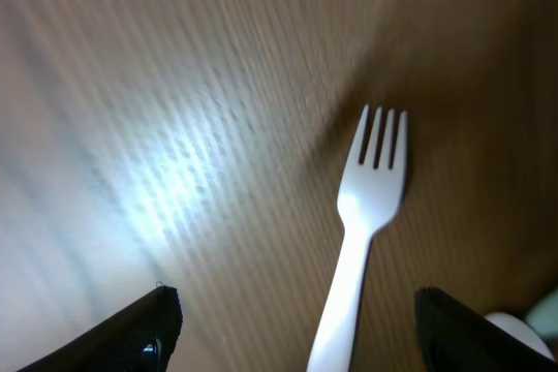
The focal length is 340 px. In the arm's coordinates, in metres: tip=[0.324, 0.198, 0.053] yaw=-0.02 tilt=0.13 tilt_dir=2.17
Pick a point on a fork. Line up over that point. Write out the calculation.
Fork: pixel (373, 184)
Going straight down, the gripper lands at: (301, 212)
Offset right in the image ≈ 0.031 m
Offset up in the image ≈ 0.016 m
Image right, in the arm's axes = (cos(yaw), sin(yaw)) = (cos(-0.02), sin(-0.02)) = (1.000, -0.020)
Image up, in the arm's axes = (-sin(yaw), cos(yaw)) = (0.020, 1.000)
Move = offset right * image right + offset up * image up = 0.031 * (1.000, -0.020) + 0.016 * (0.020, 1.000) = (0.031, 0.015) m
New position = tip + move = (0.324, 0.198) + (0.031, 0.015) = (0.355, 0.213) m
Length of the move = sqrt(0.031^2 + 0.015^2) = 0.034 m
Lined up before moving (within 0.02 m)? 0.034 >= 0.02, so no
